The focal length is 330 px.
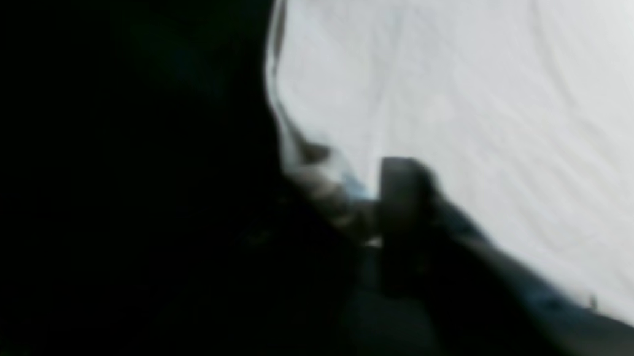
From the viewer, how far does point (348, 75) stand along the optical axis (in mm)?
138

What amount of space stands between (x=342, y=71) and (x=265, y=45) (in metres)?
0.031

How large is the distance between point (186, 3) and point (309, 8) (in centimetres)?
4.4

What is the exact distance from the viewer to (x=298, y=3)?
131 millimetres

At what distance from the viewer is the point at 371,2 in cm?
14.6

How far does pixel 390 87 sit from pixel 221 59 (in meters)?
0.071

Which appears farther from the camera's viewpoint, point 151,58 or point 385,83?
point 385,83

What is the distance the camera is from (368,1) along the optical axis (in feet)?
0.476

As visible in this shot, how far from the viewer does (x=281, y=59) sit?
0.126 metres

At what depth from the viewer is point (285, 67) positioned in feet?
0.413

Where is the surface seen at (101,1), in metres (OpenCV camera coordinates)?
(-0.060, -0.049, 0.102)

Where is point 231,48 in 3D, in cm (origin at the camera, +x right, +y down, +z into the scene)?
(-2.8, -4.3, 11.7)

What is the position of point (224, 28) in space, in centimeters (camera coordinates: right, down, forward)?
(-3.0, -4.9, 11.7)

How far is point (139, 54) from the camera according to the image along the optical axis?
10.4cm

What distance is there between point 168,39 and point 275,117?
0.129ft

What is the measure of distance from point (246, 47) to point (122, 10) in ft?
0.117

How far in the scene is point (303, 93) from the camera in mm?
128

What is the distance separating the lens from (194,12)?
0.113 metres

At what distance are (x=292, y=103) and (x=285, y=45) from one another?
22 mm
